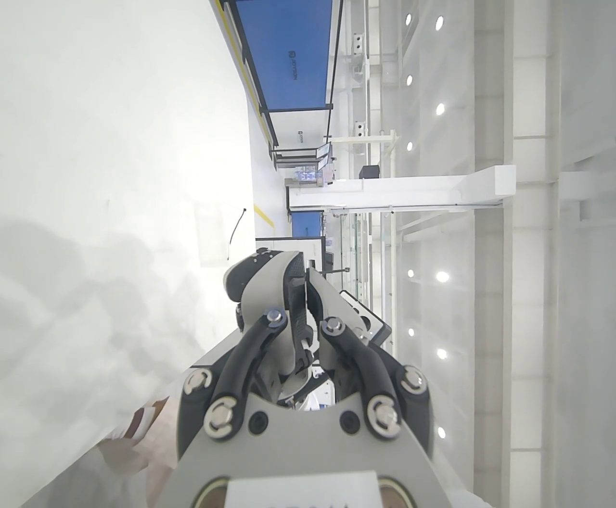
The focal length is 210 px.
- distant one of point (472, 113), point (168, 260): Point (472, 113).
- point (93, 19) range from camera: 0.16 meters.
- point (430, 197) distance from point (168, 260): 3.40 meters.
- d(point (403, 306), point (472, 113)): 3.20 meters.
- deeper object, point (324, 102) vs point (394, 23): Point (394, 23).
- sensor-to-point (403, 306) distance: 4.17 meters.
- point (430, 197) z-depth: 2.93 meters.
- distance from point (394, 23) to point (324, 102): 3.86 meters.
